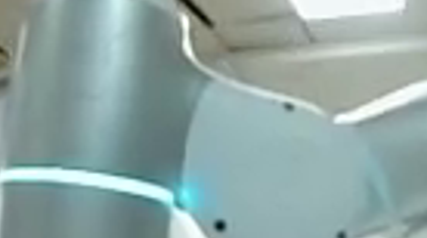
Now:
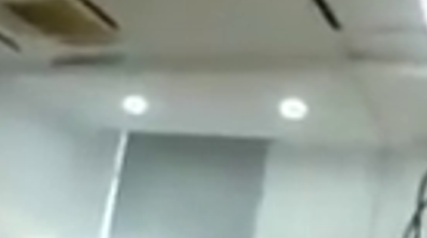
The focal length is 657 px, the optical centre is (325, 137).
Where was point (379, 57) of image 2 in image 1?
[255, 46]
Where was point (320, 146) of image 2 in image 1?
hidden
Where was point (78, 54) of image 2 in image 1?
out of view
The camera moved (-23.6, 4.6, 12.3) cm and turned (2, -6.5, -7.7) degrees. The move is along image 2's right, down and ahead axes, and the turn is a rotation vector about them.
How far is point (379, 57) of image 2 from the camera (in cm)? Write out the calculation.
Same point in image 1: (255, 46)
Lens distortion: small
With the camera's turn undone = (255, 46) rotated by (-2, 6.5, 7.7) degrees = (341, 66)
Parallax in x = 341 - 379 = -38 px
Pixels from centre = 341 - 325 = 16 px
Depth = (focal length * move right - pixels from centre * move ahead) / parallax = (657 * (-23.6) - 16 * 12.3) / (-38) = (-15505.2 - 196.8) / (-38) = -15702 / (-38) = 413.2 cm
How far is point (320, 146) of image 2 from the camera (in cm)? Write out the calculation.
Same point in image 1: hidden, so can't triangulate
Depth: about 558.6 cm
